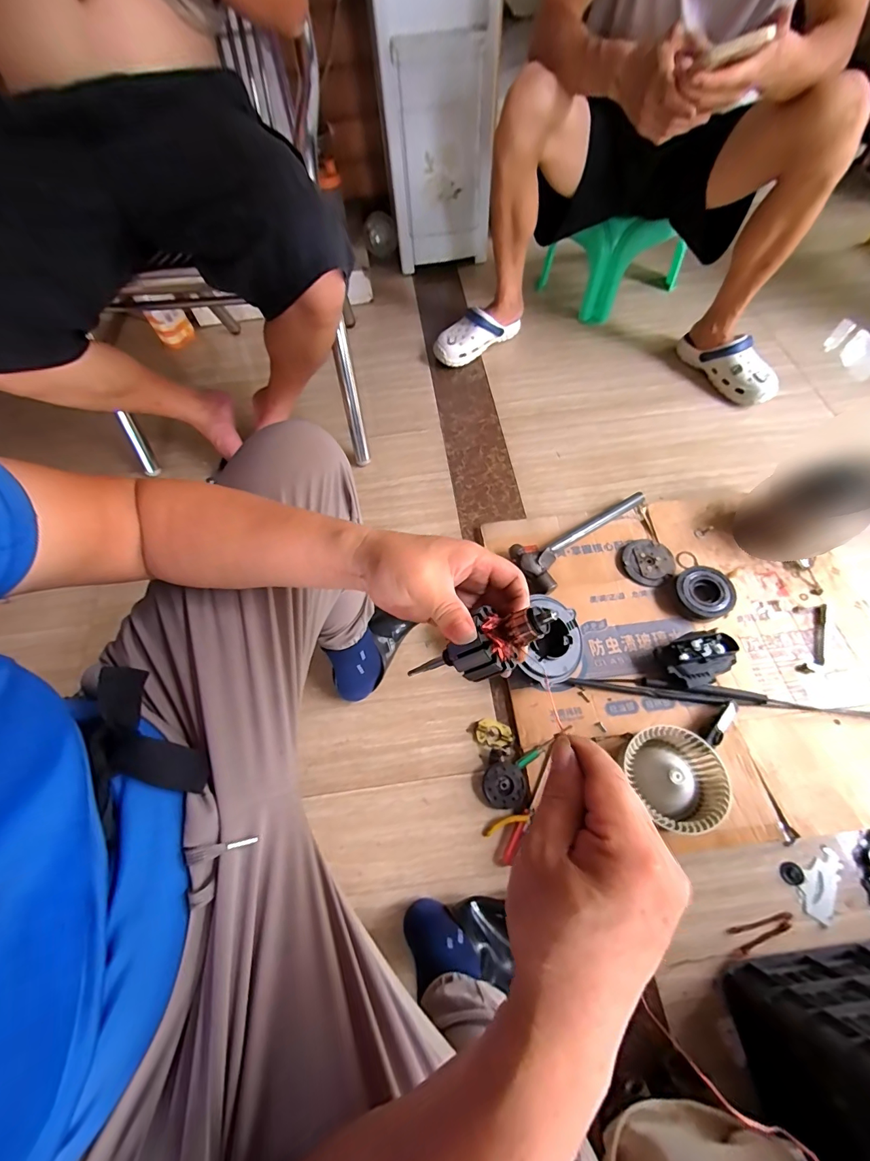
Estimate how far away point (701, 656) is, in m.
0.683
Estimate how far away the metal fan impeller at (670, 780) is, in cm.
62.6
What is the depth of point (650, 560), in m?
0.824
